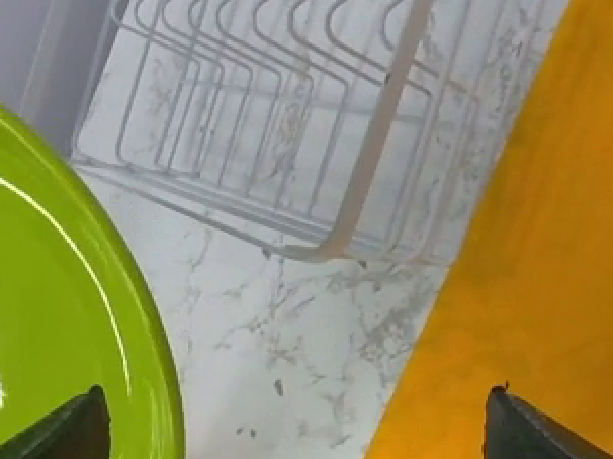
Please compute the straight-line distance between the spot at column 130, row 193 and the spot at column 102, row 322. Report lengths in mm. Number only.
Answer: 440
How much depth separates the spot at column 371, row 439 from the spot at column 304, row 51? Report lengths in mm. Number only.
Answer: 110
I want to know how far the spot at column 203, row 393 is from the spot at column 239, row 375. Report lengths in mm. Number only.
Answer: 36
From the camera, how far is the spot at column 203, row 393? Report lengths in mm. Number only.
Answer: 503
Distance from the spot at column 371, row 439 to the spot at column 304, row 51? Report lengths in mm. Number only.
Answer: 248
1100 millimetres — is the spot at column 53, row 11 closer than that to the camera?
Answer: yes
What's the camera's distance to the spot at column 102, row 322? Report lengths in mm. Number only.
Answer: 193
